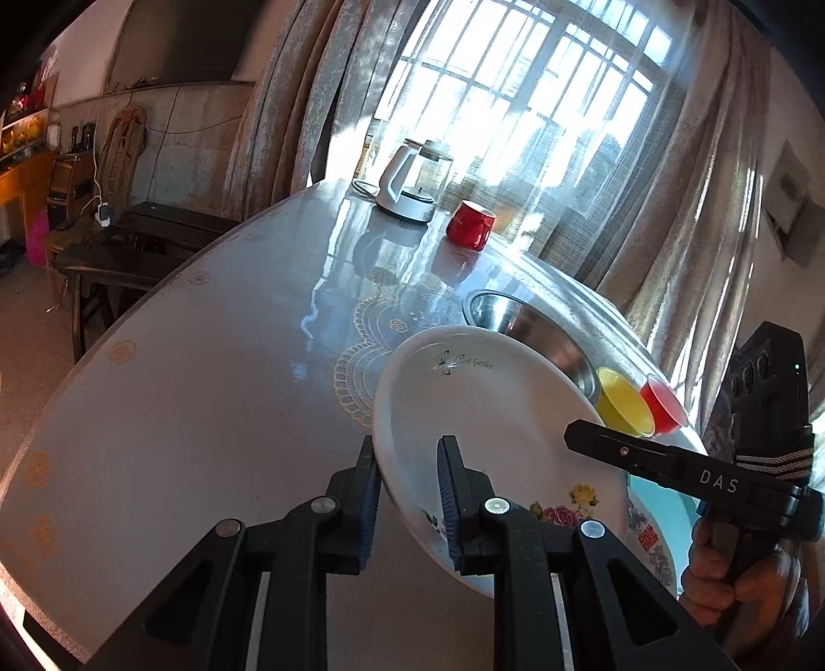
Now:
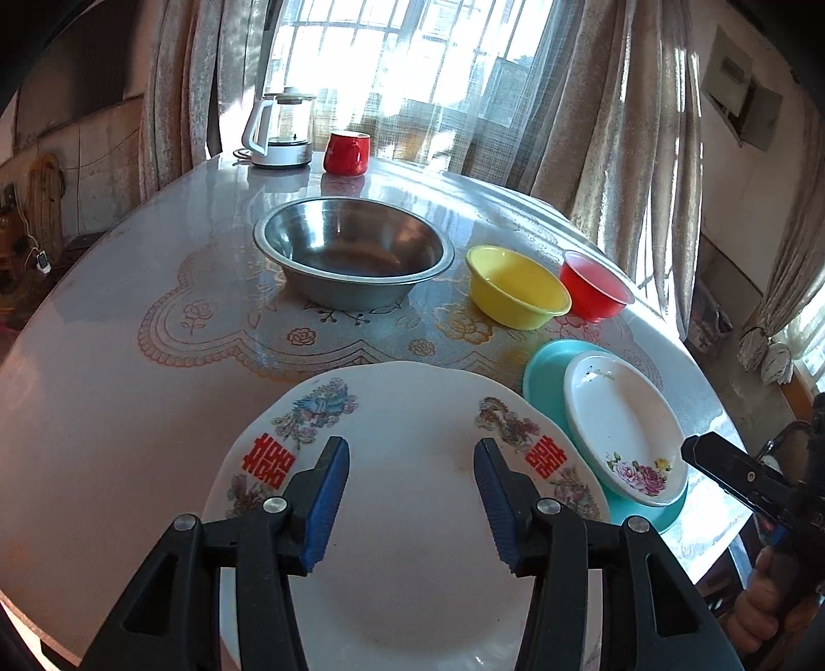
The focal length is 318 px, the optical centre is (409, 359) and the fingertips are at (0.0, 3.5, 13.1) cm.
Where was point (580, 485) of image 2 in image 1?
[662, 556]
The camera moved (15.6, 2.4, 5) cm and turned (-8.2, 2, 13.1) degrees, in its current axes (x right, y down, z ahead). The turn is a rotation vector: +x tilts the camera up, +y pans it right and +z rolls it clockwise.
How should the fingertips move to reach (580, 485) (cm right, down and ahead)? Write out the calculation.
Match in image 1: (662, 556)
Lens distortion: too large to triangulate
Estimated depth ≈ 15.1 cm
Right of the camera ≈ 9.7 cm
Down from the camera ≈ 7.1 cm
Offset = (right, down, depth) - fingertips = (9.7, 7.1, 15.1) - (0.0, 3.5, 13.1) = (9.7, 3.6, 2.0) cm
Between the fingers? no
